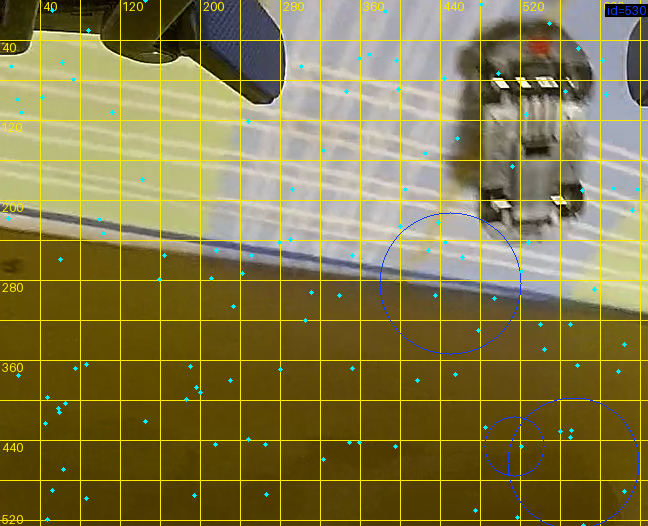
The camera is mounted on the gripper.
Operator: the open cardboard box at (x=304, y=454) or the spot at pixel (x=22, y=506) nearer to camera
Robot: spot at pixel (x=22, y=506)
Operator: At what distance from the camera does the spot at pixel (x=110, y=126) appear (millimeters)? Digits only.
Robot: 204
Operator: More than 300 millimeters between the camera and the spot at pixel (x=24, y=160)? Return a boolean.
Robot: false
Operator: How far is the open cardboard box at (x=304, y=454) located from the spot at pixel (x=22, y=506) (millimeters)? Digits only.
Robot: 82
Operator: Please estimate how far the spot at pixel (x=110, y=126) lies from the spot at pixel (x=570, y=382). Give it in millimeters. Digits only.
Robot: 184
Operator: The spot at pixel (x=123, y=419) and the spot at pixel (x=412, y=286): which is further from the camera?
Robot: spot at pixel (x=412, y=286)
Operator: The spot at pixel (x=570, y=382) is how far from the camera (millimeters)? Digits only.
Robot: 244
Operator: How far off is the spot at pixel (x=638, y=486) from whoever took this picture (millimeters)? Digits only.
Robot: 215
